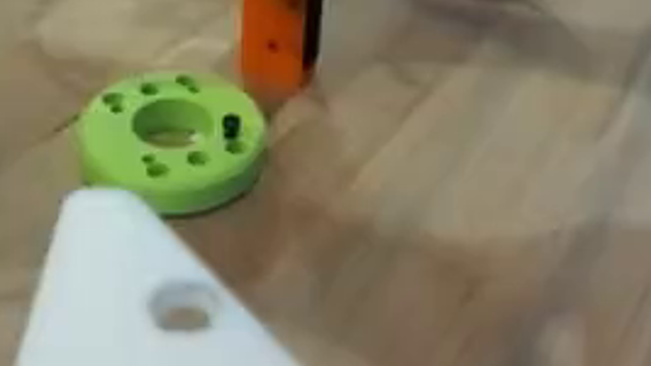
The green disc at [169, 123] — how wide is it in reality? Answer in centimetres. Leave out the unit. 8
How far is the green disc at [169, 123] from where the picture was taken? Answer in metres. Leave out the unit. 0.44
